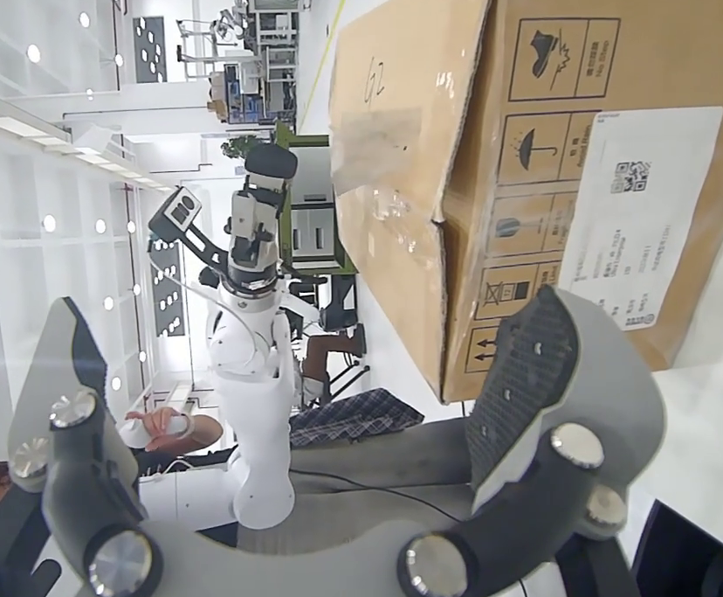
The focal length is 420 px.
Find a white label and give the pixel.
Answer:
[643,210]

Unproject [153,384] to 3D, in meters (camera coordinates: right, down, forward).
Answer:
(-3.437, 1.429, 6.440)

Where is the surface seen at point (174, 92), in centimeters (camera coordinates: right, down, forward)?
(-256.5, -281.3, 522.2)

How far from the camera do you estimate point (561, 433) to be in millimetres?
74

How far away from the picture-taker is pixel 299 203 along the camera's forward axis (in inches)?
86.65

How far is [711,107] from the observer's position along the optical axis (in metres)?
0.208

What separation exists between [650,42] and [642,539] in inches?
27.31

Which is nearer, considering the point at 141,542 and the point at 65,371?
the point at 141,542

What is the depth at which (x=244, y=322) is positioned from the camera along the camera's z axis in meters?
0.465

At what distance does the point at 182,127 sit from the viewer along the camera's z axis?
17.699 ft

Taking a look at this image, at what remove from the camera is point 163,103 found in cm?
523.3

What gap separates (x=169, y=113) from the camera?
5.299 metres

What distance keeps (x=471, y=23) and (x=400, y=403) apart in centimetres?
93.7

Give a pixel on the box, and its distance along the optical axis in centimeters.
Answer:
(539,95), 18.3 centimeters

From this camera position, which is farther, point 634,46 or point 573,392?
point 634,46

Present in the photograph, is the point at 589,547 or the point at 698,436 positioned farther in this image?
the point at 698,436

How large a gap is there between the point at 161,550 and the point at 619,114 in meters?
0.236

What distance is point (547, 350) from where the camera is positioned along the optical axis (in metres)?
0.086

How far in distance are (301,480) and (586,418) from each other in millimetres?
905
